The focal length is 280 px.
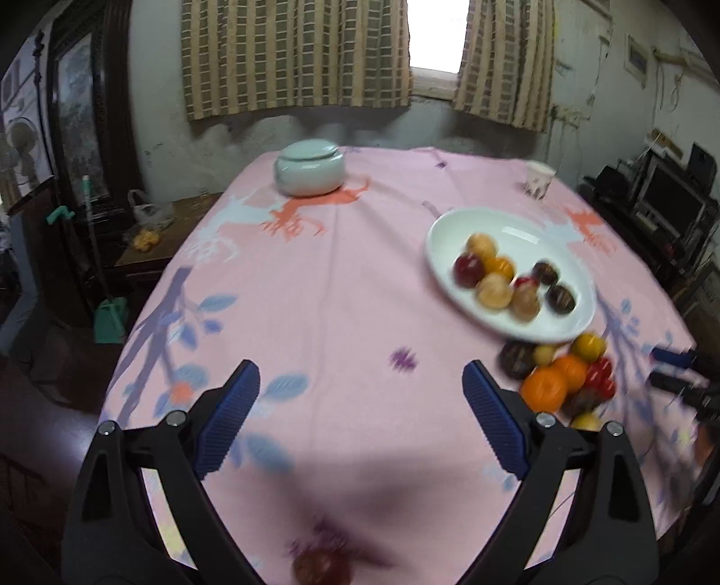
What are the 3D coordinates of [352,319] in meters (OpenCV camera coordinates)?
(-0.008, 0.035, 0.289)

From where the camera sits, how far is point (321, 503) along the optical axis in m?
0.158

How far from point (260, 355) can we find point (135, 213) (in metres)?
1.008

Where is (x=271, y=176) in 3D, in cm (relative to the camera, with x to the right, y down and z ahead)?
(-19.1, -23.7, 54.7)

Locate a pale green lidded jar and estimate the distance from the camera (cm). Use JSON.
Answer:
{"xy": [309, 168], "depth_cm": 44.8}

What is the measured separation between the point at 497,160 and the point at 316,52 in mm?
712

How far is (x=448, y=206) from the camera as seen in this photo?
47.1cm

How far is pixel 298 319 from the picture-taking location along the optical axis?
28.4cm

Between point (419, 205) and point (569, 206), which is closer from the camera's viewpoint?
point (419, 205)

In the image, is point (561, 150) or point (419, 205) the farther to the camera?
point (561, 150)

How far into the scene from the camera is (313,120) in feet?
3.229

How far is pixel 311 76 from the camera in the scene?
762 mm

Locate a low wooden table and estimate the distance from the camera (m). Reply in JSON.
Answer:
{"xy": [174, 234], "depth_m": 0.898}

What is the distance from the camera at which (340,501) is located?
6.29 inches

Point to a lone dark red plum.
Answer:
[322,566]

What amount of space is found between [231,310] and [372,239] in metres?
0.214

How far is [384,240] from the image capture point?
39.0 centimetres

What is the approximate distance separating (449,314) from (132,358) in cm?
36.4

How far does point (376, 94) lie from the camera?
33.17 inches

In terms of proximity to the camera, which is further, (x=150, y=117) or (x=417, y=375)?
(x=150, y=117)
